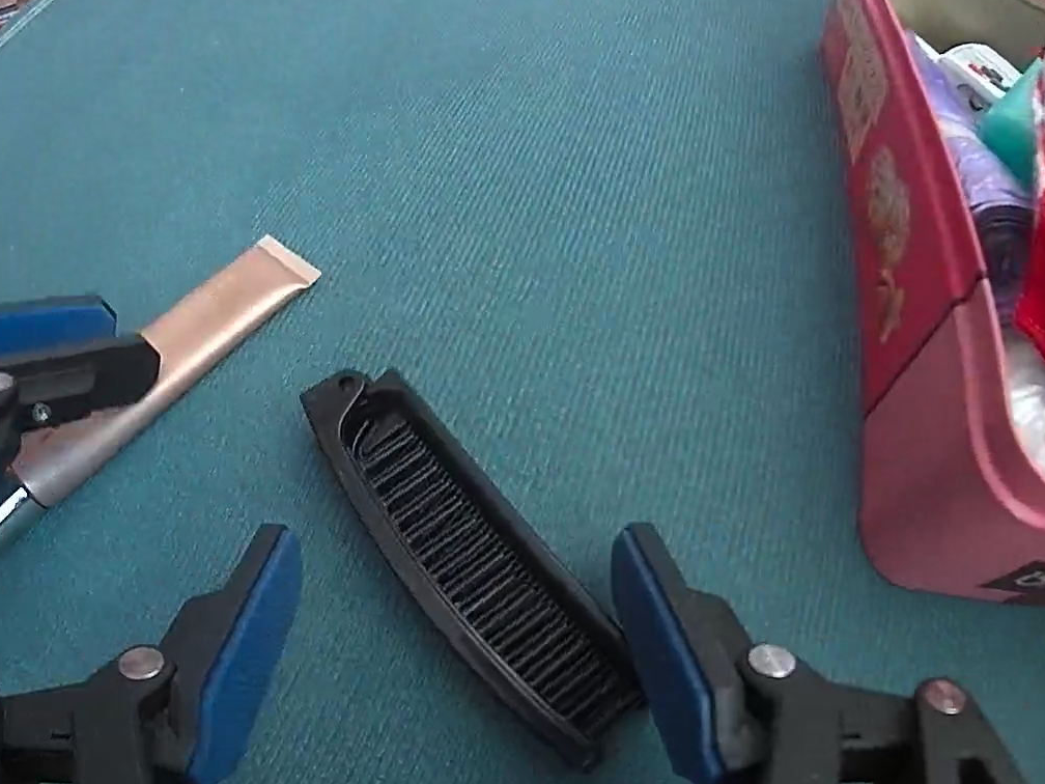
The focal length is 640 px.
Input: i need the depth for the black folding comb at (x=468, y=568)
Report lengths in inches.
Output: 4.8 in
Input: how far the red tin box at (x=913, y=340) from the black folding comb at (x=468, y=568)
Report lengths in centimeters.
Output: 10.8 cm
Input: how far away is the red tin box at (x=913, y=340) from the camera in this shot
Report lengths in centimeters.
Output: 11.3 cm
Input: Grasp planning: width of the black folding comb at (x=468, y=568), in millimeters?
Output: 27 mm
